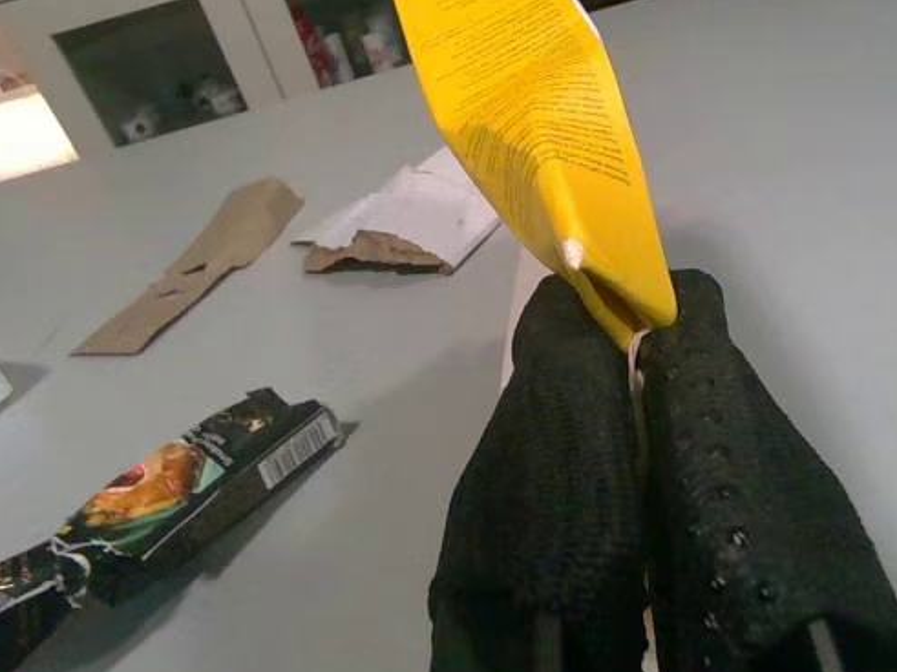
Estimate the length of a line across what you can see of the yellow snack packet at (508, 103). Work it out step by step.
Actual size ≈ 2.9 cm
Endpoints: (438, 133), (609, 62)
Size in pixels = sqrt((609 - 438)^2 + (133 - 62)^2) = 185 px
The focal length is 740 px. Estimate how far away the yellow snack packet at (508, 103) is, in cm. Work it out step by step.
Depth = focal length * actual size / size in pixels = 740 * 2.9 / 185 = 11.6 cm
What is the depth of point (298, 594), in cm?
21.1
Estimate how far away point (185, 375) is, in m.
0.336
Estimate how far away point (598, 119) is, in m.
0.103
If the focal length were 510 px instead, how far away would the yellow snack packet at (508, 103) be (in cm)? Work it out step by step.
Depth = focal length * actual size / size in pixels = 510 * 2.9 / 185 = 8.0 cm
